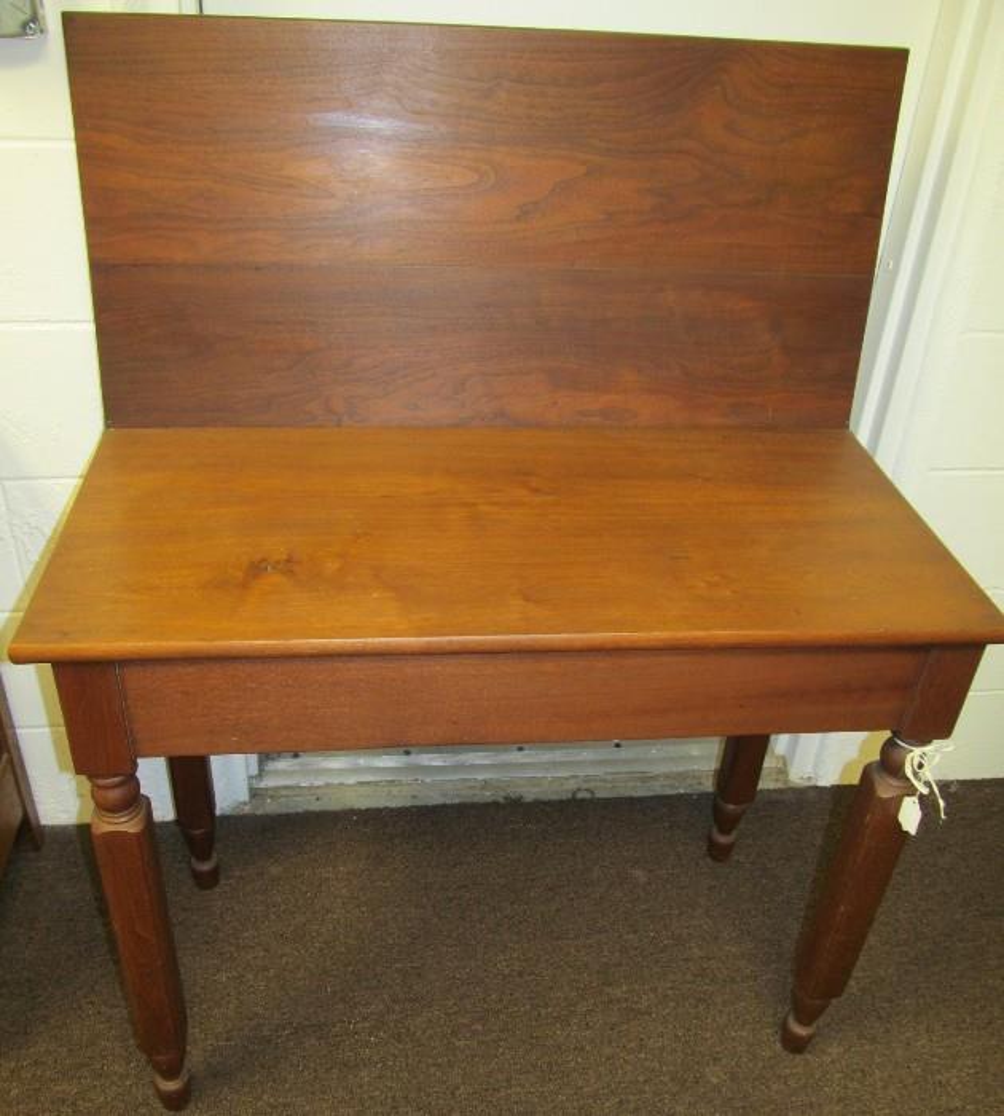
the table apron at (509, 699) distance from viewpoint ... 1.33 m.
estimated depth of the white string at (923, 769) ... 1.43 m.
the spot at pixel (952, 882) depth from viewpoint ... 1.97 m.
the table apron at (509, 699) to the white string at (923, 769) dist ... 0.43 m.
